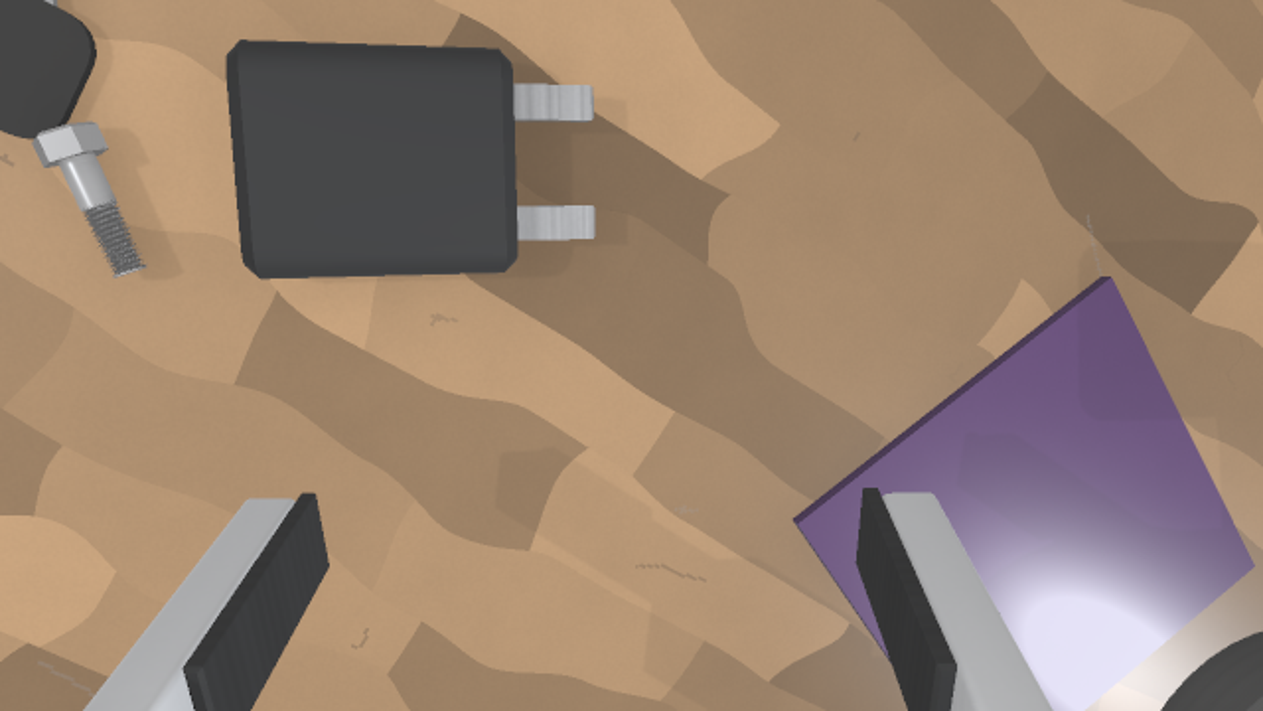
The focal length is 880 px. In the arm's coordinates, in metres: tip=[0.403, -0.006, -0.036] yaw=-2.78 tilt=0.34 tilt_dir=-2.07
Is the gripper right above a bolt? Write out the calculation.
Bolt: at (89, 188)
Going straight down, the gripper lands at: (536, 429)
Error right in the image ≈ -0.075 m
Error up in the image ≈ 0.050 m
Image right, in the arm's axes = (cos(yaw), sin(yaw)) = (cos(-2.78), sin(-2.78)) = (-0.935, -0.354)
Image up, in the arm's axes = (-sin(yaw), cos(yaw)) = (0.354, -0.935)
Move = error right · image right + error up · image up = -0.075 · (-0.935, -0.354) + 0.050 · (0.354, -0.935) = (0.088, -0.020) m
Goal = tip + move = (0.403, -0.006) + (0.088, -0.020) = (0.491, -0.026) m
Distance to move = √(0.088² + (-0.020)²) = 0.090 m
Lined up (within 0.02 m)? 0.090 ≥ 0.02, so no
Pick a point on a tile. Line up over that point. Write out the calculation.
Tile: at (1060, 500)
Going straight down, the gripper lands at: (536, 429)
Error right in the image ≈ 0.126 m
Error up in the image ≈ -0.028 m
Image right, in the arm's axes = (cos(yaw), sin(yaw)) = (cos(-2.78), sin(-2.78)) = (-0.935, -0.354)
Image up, in the arm's axes = (-sin(yaw), cos(yaw)) = (0.354, -0.935)
Move = error right · image right + error up · image up = 0.126 · (-0.935, -0.354) + (-0.028) · (0.354, -0.935) = (-0.128, -0.018) m
Goal = tip + move = (0.403, -0.006) + (-0.128, -0.018) = (0.275, -0.024) m
Distance to move = √((-0.128)² + (-0.018)²) = 0.129 m
Lined up already (within 0.02 m)? 0.129 ≥ 0.02, so no
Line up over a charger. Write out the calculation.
Charger: at (387, 158)
Going straight down, the gripper lands at: (536, 429)
Error right in the image ≈ -0.027 m
Error up in the image ≈ 0.054 m
Image right, in the arm's axes = (cos(yaw), sin(yaw)) = (cos(-2.78), sin(-2.78)) = (-0.935, -0.354)
Image up, in the arm's axes = (-sin(yaw), cos(yaw)) = (0.354, -0.935)
Move = error right · image right + error up · image up = -0.027 · (-0.935, -0.354) + 0.054 · (0.354, -0.935) = (0.044, -0.041) m
Goal = tip + move = (0.403, -0.006) + (0.044, -0.041) = (0.447, -0.047) m
Distance to move = √(0.044² + (-0.041)²) = 0.060 m
Lined up already (within 0.02 m)? 0.060 ≥ 0.02, so no
